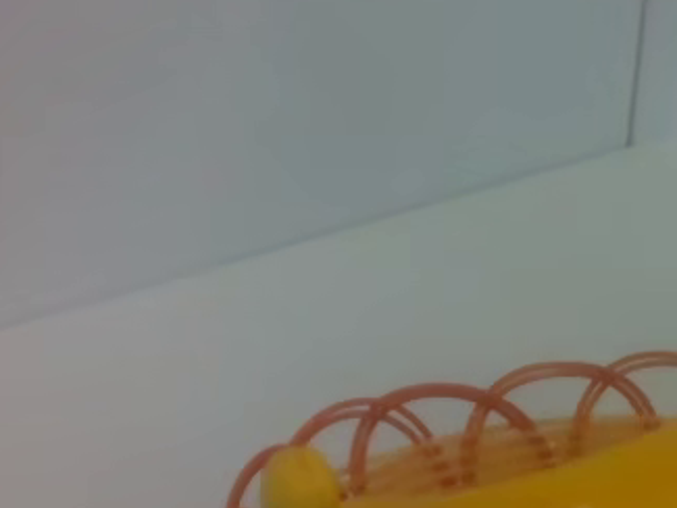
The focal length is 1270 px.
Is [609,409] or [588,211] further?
[588,211]

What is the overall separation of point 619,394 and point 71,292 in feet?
0.661

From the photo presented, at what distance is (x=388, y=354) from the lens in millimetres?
449

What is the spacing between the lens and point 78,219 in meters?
0.465

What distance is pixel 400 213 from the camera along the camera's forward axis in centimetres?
57.5

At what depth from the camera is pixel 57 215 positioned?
18.05 inches

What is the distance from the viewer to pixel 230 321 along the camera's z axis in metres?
0.471

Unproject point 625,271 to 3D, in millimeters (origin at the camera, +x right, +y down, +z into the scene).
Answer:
(120, 7, 524)

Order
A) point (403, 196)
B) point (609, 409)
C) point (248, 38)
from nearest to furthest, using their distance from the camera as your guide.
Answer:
point (609, 409)
point (248, 38)
point (403, 196)

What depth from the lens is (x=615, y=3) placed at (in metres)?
0.620

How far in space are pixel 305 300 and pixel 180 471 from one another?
0.409 ft

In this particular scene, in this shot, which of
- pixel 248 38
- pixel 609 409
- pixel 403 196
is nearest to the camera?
pixel 609 409

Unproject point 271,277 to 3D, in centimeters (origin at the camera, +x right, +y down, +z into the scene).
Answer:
(-2.6, 1.0, 50.7)

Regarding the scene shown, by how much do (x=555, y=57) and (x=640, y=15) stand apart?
0.064m

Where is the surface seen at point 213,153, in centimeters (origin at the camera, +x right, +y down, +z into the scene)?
(-4.8, -3.9, 49.2)

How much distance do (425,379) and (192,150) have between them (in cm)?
12.9

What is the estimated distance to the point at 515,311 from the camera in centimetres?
48.5

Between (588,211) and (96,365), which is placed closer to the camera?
(96,365)

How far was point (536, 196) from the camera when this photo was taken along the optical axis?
0.604 meters

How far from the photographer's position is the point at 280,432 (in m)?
0.399

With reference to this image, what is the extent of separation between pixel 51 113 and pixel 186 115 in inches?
2.15

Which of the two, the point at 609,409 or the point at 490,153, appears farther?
the point at 490,153

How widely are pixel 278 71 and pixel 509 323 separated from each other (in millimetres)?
133
